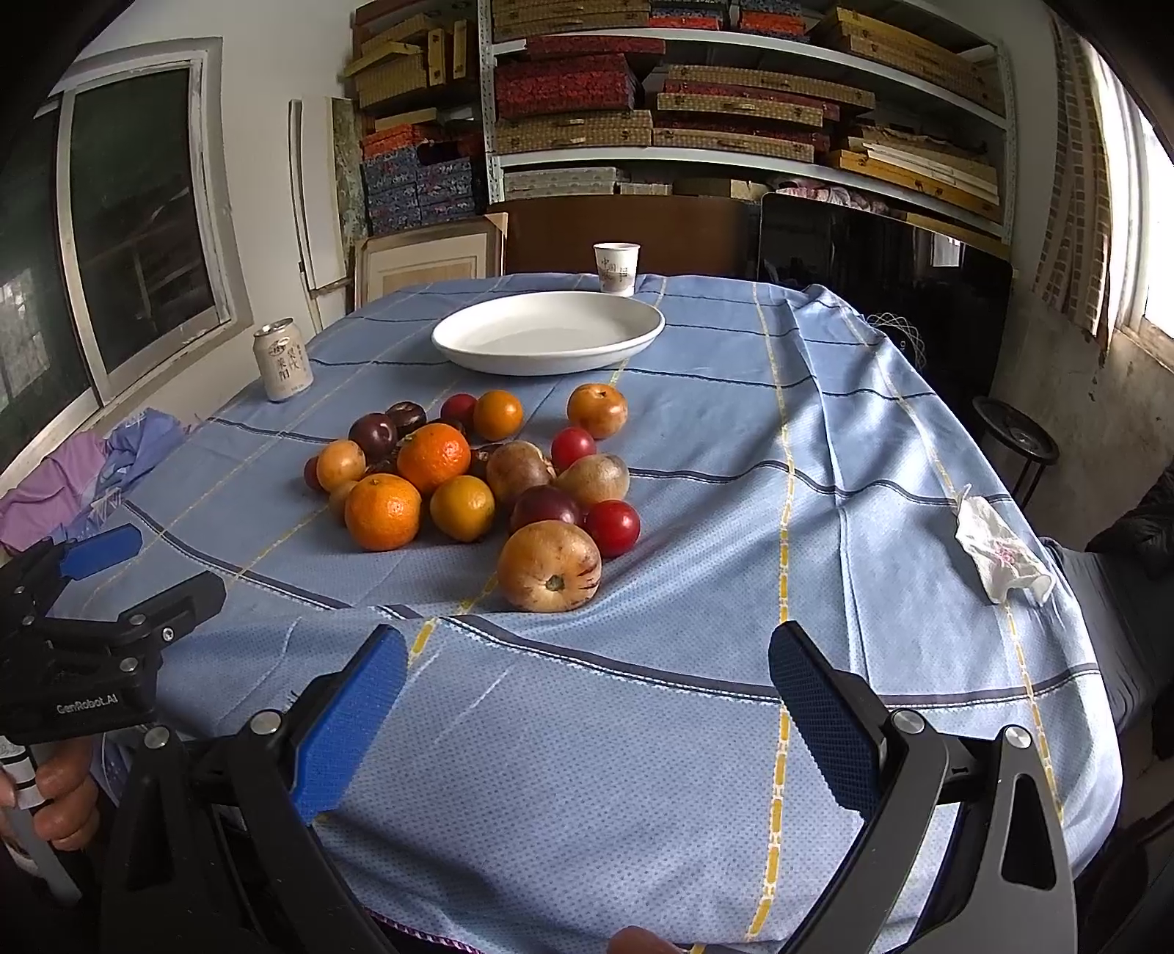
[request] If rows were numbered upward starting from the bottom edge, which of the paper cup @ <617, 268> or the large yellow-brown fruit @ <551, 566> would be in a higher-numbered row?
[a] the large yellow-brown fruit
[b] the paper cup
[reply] [b] the paper cup
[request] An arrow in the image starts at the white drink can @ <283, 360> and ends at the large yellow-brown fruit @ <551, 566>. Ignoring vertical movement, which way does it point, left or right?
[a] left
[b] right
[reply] [b] right
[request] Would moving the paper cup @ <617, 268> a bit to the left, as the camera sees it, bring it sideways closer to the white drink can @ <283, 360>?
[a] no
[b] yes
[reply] [b] yes
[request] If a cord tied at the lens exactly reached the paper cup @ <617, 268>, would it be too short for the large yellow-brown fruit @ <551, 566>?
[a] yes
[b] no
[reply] [b] no
